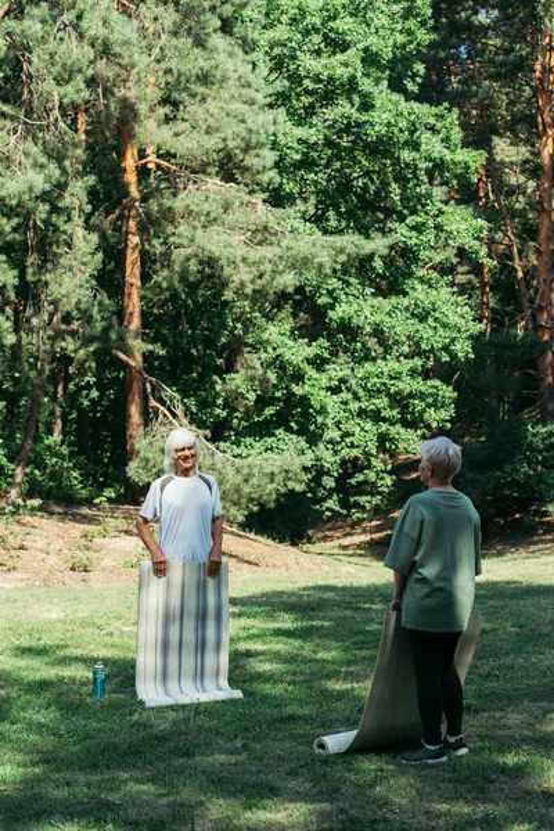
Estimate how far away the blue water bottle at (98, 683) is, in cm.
811.3
